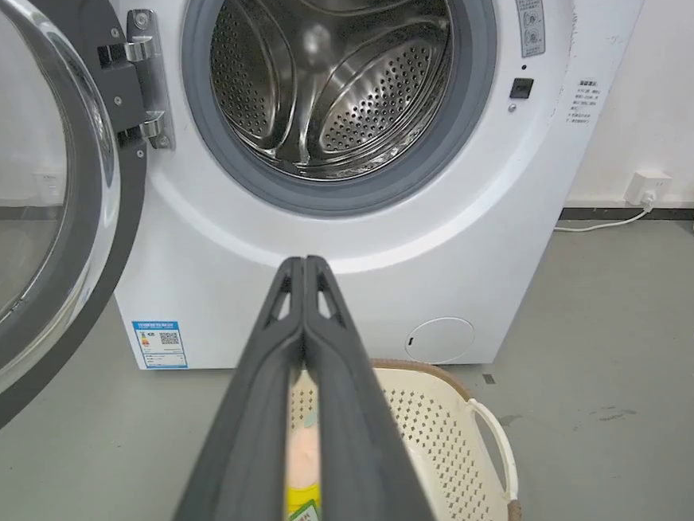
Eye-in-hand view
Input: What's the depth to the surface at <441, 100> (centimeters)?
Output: ~47.7 cm
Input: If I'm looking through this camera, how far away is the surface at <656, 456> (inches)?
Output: ~24.4 in
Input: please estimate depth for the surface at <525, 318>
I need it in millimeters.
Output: ~849 mm
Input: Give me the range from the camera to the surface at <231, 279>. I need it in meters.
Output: ~0.524 m
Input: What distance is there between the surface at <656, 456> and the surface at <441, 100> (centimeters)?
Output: ~62.5 cm
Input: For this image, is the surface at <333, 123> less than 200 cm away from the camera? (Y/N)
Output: Y
